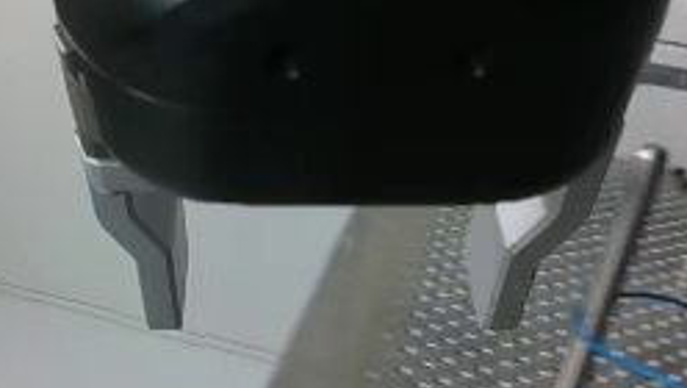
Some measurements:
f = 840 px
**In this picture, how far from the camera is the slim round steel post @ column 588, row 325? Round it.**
Around 35 cm.

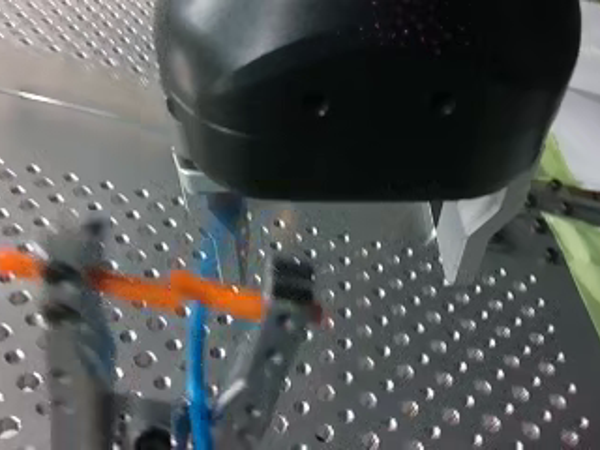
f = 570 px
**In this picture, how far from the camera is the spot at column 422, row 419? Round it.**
Around 25 cm.

